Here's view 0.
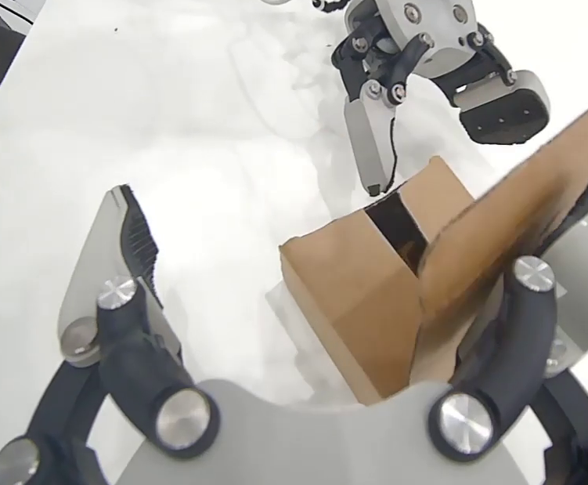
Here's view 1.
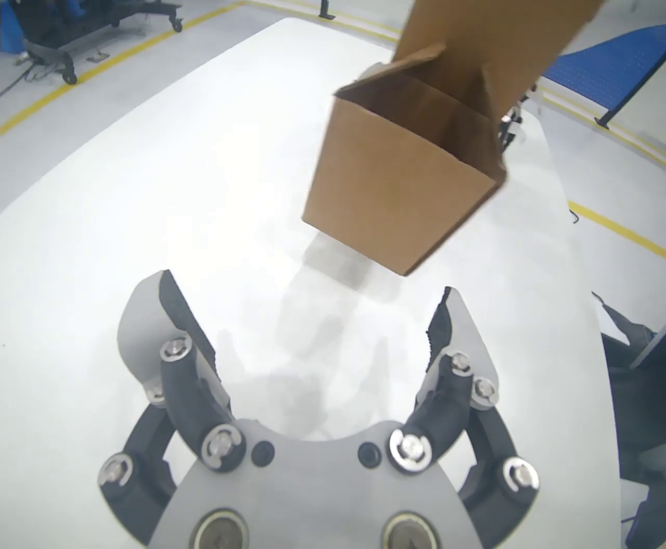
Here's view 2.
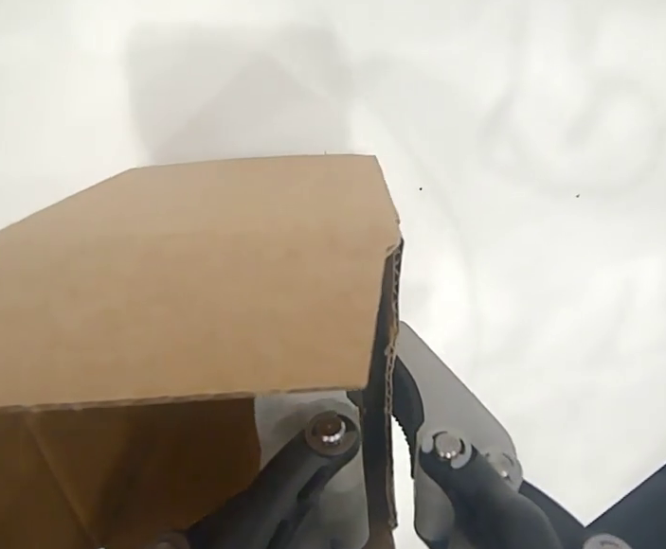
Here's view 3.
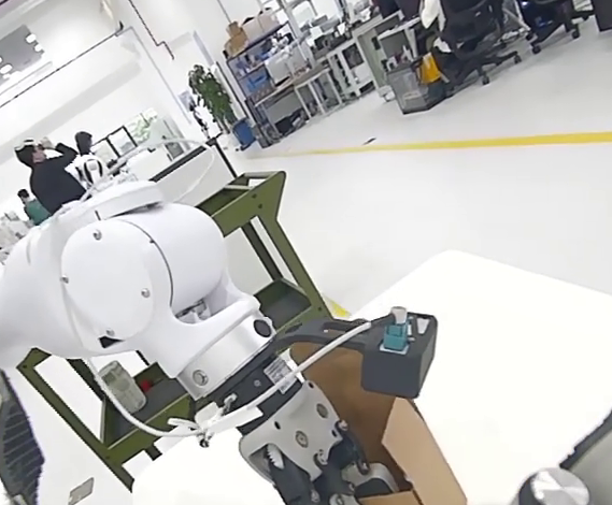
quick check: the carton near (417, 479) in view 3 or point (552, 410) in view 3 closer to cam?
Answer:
The carton near (417, 479) in view 3.
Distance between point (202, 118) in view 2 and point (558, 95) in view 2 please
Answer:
0.133 m.
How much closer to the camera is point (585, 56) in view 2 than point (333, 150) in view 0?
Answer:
0.094 m.
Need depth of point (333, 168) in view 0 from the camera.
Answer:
0.263 m.
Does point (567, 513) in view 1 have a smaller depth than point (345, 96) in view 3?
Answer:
Yes.
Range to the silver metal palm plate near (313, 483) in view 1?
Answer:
0.052 m.
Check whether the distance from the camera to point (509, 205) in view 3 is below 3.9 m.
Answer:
Yes.
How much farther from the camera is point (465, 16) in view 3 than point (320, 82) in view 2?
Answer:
3.949 m.
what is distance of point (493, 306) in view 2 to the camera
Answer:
0.202 m.
